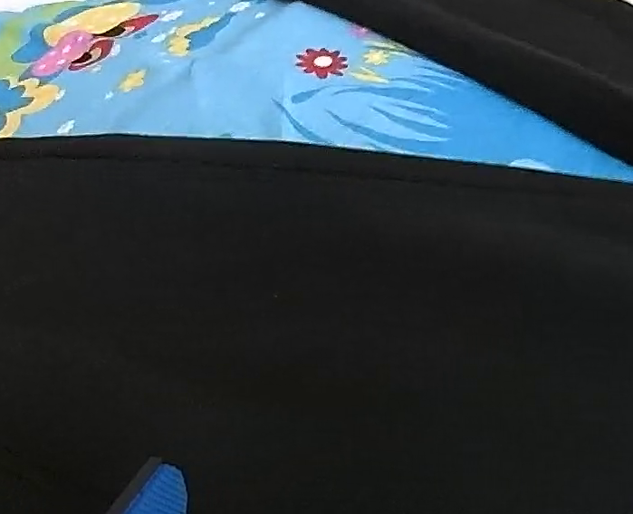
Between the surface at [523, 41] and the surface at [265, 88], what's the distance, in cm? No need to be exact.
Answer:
18
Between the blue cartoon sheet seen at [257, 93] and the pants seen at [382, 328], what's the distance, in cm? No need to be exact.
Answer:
17
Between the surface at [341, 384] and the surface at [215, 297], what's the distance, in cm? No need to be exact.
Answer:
6
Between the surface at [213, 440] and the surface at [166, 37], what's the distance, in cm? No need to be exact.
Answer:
31
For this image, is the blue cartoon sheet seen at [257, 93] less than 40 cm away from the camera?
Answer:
yes
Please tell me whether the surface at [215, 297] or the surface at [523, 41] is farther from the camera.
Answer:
surface at [523, 41]
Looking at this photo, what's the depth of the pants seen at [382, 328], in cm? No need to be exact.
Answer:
19
